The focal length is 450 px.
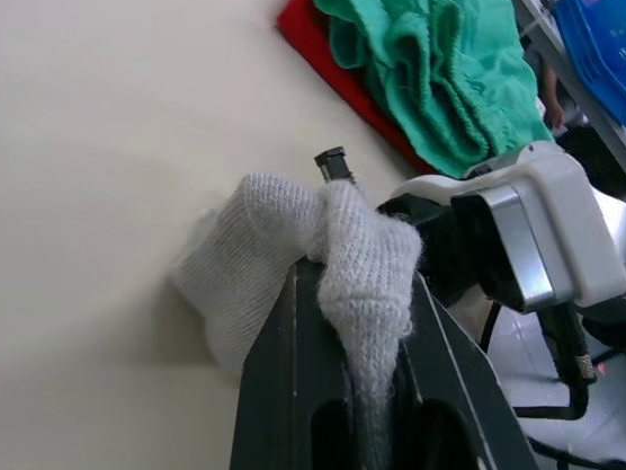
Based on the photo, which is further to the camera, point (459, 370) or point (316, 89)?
point (316, 89)

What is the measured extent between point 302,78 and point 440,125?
0.313ft

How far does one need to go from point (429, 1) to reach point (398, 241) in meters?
0.265

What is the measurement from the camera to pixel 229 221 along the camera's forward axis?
106 mm

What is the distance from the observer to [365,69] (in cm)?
28.2

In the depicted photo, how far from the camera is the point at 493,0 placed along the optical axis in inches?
11.70

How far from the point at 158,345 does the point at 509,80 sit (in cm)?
28.5

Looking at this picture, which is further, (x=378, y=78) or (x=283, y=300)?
(x=378, y=78)

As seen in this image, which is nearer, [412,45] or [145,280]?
[145,280]

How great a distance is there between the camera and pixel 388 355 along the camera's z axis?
61 millimetres

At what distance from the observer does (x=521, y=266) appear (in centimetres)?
11.8

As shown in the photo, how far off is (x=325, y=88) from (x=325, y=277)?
217 millimetres

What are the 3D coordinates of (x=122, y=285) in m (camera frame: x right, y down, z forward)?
(-0.064, 0.017, 0.146)

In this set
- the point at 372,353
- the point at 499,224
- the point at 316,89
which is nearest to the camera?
the point at 372,353

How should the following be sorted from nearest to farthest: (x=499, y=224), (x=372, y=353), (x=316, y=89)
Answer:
(x=372, y=353) → (x=499, y=224) → (x=316, y=89)

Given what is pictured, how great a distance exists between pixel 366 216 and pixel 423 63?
0.736 ft

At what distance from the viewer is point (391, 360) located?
61 mm

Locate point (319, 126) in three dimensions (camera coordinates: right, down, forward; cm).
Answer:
(0.3, -6.1, 24.7)

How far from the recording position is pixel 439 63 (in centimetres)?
28.1

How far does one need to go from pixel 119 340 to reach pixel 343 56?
212 mm

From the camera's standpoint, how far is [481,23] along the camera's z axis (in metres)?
0.294

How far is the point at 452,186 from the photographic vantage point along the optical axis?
0.159 m

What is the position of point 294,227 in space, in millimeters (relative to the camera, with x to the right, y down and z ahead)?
(-4, -2, 95)
